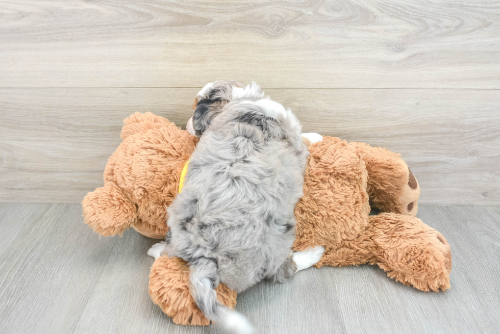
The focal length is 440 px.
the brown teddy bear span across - 24 cm.
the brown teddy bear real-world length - 46 cm.
